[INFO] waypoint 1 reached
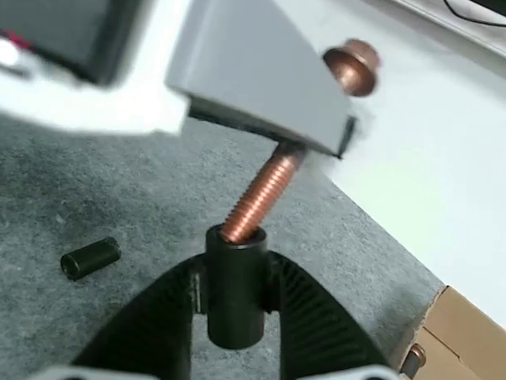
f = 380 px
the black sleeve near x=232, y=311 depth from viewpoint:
11.3cm.
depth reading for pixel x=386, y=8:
47.2cm.
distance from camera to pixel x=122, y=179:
34.8cm.
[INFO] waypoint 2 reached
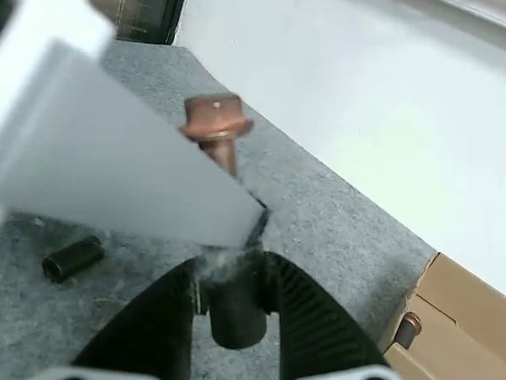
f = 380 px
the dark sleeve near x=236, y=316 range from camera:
11.2cm.
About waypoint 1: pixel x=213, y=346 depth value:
24.8cm.
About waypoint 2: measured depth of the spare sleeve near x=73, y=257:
24.9cm.
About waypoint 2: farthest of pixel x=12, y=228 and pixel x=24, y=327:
Pixel x=12, y=228.
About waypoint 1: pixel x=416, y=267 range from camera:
46.1cm.
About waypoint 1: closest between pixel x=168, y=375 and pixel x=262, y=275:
Pixel x=168, y=375.
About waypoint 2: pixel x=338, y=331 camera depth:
9.0cm.
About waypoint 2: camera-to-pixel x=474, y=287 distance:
33.8cm.
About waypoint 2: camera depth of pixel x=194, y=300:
10.5cm.
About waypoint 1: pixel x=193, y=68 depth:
6.8cm.
